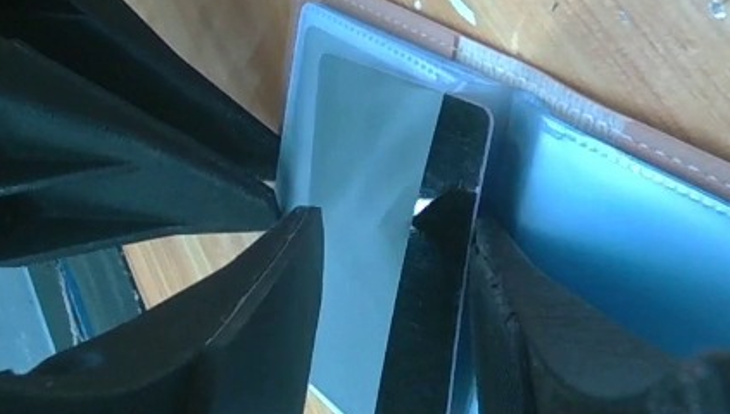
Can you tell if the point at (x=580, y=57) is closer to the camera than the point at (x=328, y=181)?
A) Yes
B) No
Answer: A)
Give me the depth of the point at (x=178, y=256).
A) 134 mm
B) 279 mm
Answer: B)
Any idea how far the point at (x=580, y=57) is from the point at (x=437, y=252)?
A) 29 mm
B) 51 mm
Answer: B)
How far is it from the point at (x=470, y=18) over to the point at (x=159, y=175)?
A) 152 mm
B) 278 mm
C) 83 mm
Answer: C)
